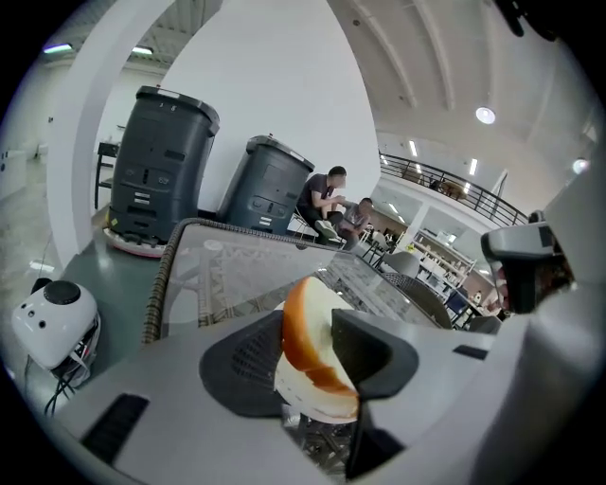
**The spot at (308, 219) and the spot at (237, 305): which one is nearer to the camera?**
spot at (237, 305)

**Point to the bread slice.**
(306, 342)

